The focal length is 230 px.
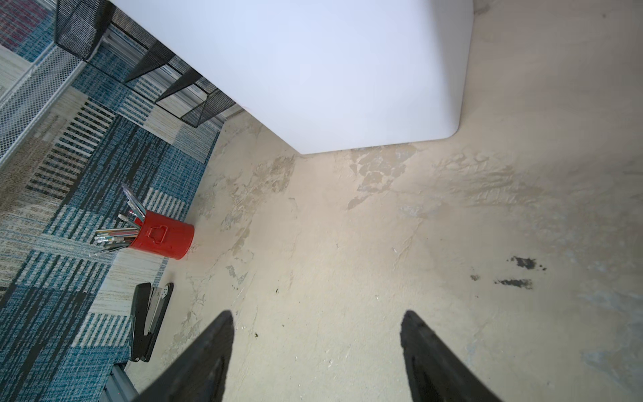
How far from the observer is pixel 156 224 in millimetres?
528

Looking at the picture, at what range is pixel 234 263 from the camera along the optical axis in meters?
0.439

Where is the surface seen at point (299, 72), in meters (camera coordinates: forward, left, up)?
(0.241, 0.019, 0.126)

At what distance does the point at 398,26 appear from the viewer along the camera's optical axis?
172 mm

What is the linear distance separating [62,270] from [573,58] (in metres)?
0.944

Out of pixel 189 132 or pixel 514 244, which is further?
pixel 189 132

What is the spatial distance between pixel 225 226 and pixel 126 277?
0.347 meters

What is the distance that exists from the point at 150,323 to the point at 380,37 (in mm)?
668

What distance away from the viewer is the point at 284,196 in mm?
426

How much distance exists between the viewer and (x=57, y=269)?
51.8 cm

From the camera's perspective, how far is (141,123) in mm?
659

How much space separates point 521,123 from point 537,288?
15.2cm

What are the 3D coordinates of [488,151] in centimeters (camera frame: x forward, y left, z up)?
(23.9, -18.1, 4.8)

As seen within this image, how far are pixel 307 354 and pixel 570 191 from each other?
0.302 meters

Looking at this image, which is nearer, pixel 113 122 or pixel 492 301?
pixel 492 301

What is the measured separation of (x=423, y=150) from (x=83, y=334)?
829mm

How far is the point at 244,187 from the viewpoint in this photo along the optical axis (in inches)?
21.05

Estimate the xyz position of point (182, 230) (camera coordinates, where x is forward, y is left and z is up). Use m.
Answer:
(0.575, 0.343, -0.074)

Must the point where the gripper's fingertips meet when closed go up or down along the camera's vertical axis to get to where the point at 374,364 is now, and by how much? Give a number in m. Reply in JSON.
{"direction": "down", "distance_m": 0.104}

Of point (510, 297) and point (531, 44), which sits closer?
point (510, 297)

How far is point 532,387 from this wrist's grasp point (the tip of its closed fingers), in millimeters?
184

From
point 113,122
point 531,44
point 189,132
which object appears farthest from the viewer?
point 189,132

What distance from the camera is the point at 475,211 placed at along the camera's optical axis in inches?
8.86

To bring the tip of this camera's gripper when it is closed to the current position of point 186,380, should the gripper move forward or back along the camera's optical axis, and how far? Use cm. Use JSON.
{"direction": "back", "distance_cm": 3.2}

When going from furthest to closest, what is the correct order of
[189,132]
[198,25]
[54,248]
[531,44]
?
1. [189,132]
2. [54,248]
3. [531,44]
4. [198,25]

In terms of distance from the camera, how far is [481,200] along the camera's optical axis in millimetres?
226

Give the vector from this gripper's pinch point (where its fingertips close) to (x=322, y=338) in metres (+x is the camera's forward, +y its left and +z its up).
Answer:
(0.177, -0.005, -0.105)
